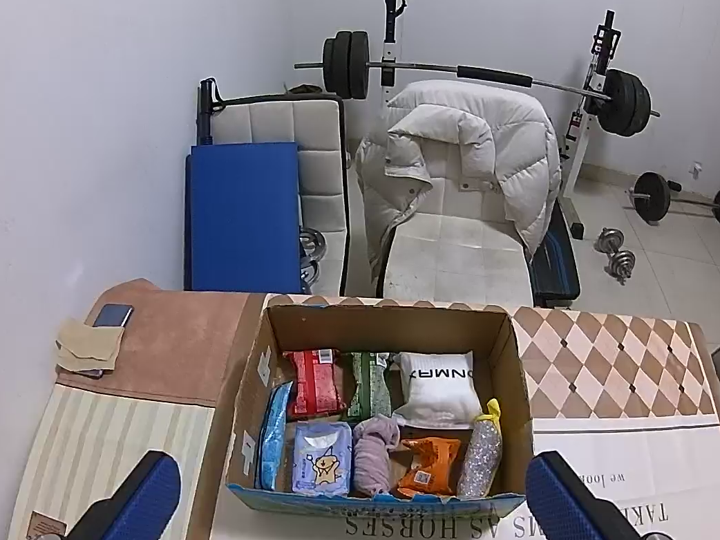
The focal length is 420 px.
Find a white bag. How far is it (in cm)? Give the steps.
Pixel: (437, 383)
Edges: (437, 355), (437, 428)
Size in the image = 428 - 355 = 73 px
Actual size ≈ 9.8 cm
Depth = focal length * actual size / size in the image = 420 * 9.8 / 73 = 56.4 cm
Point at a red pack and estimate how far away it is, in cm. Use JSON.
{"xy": [314, 392], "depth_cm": 55.4}
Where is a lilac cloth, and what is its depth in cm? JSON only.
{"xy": [380, 433], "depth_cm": 50.5}
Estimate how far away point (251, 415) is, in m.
0.51
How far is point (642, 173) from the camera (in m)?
2.03
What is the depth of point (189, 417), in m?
0.58
